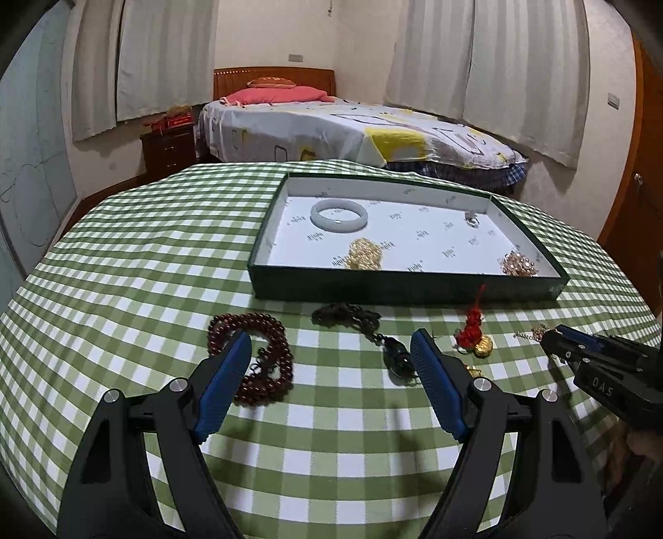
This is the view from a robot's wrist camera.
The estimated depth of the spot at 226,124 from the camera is 127cm.
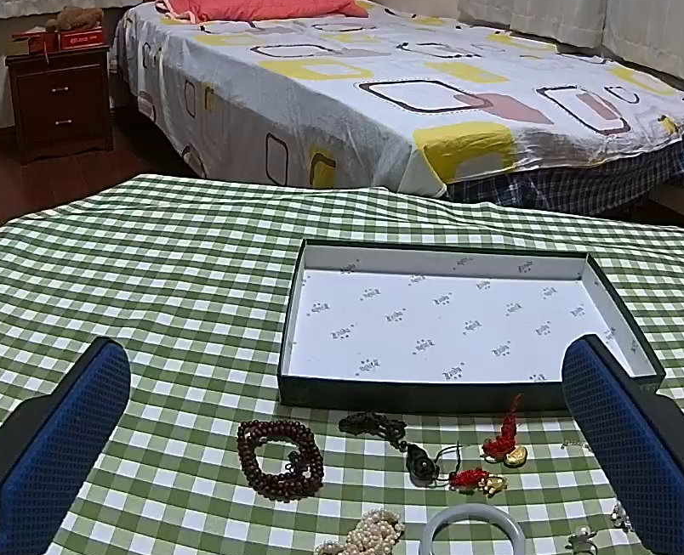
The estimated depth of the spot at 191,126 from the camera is 153cm.
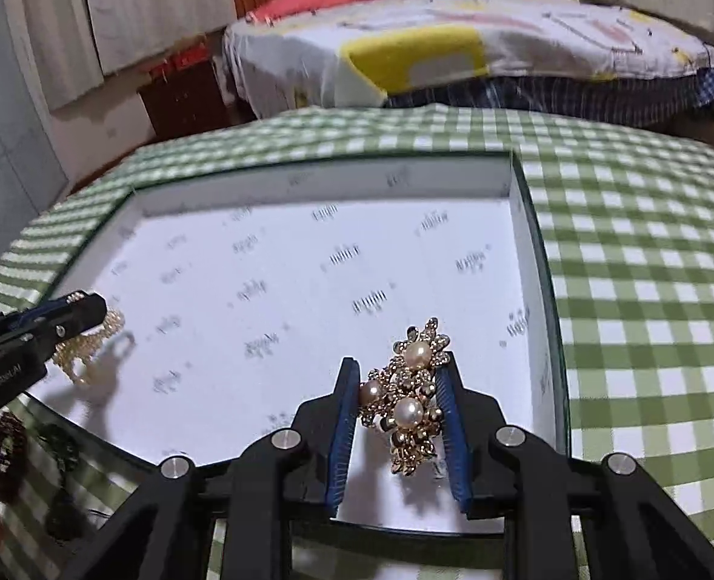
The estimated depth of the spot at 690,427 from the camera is 10cm.
